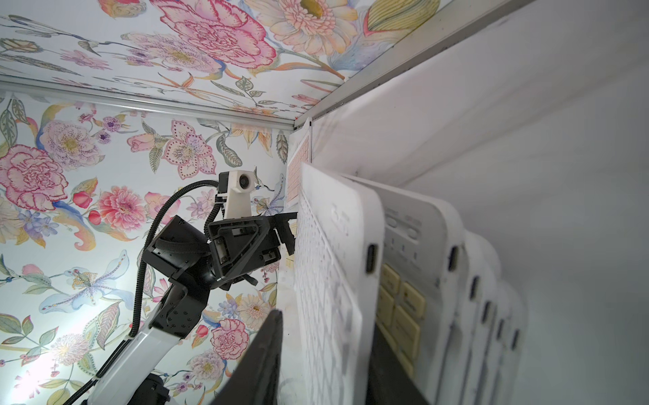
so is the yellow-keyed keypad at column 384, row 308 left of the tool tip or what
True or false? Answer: false
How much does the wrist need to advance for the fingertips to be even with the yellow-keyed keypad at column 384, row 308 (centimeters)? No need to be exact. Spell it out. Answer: one centimetre
